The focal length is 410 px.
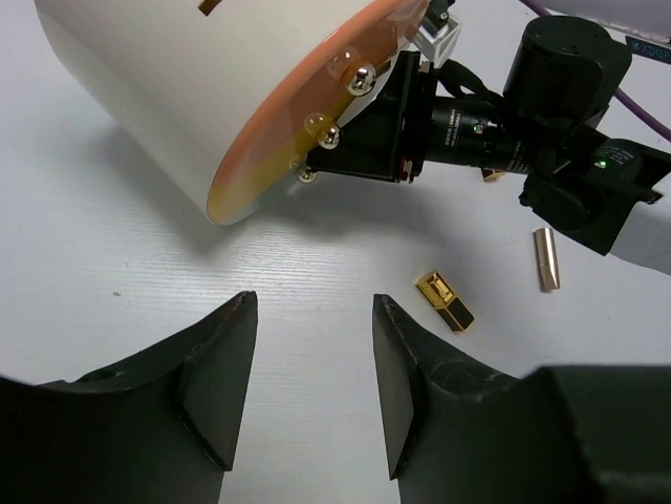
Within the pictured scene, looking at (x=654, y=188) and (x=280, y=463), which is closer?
(x=654, y=188)

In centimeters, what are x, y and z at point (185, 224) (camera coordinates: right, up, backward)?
(-14.6, 3.2, -42.1)

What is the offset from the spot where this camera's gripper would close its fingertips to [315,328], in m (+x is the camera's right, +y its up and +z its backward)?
(-0.008, -0.060, -0.288)

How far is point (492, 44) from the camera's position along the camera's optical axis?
0.597 metres

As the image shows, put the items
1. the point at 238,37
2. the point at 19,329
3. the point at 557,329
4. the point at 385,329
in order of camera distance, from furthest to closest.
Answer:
the point at 557,329, the point at 19,329, the point at 238,37, the point at 385,329

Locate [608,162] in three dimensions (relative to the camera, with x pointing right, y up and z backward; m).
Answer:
(0.204, 0.068, -0.295)

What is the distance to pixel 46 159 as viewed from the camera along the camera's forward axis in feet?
1.297

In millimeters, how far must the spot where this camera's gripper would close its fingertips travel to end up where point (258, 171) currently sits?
172

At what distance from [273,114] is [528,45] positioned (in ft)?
0.605

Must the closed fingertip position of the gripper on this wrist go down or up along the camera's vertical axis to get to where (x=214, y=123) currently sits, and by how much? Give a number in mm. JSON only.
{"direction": "up", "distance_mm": 93}

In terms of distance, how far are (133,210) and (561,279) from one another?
1.741 ft

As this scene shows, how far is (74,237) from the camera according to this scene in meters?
0.389

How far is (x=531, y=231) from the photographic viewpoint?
1.799 feet

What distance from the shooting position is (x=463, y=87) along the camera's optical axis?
35.1 centimetres

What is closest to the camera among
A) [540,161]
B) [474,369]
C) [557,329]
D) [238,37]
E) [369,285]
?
[474,369]

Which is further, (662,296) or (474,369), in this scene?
(662,296)

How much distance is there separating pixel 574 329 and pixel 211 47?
1.772 feet

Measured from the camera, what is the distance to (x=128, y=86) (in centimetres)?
25.9

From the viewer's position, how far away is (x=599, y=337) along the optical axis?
54.5 centimetres

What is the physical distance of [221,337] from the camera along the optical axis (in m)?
0.103

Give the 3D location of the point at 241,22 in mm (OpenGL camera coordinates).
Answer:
(-46, 123, -216)

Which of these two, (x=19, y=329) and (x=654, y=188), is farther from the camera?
(x=19, y=329)

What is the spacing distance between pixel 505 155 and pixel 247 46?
22.6 centimetres

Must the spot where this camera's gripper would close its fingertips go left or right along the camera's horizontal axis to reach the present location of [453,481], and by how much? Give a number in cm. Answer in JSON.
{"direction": "right", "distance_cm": 2.5}

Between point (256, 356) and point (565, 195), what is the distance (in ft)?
1.013

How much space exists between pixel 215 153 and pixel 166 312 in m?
0.211

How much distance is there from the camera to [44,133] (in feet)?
1.310
